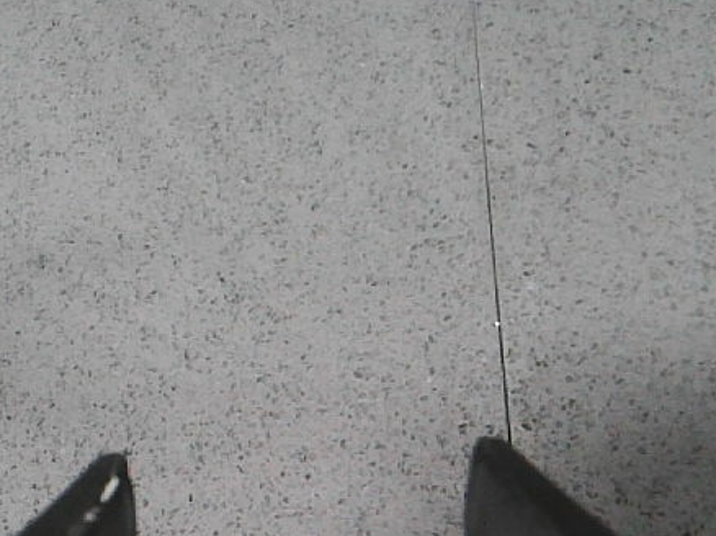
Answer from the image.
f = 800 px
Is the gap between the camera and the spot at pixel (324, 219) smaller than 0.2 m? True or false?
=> false
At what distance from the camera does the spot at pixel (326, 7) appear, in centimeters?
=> about 41 cm
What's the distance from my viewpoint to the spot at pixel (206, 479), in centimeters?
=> about 32 cm
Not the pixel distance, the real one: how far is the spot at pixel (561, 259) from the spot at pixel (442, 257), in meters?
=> about 0.05 m
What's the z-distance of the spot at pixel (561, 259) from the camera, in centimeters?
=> about 33 cm
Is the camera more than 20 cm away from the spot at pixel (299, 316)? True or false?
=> true
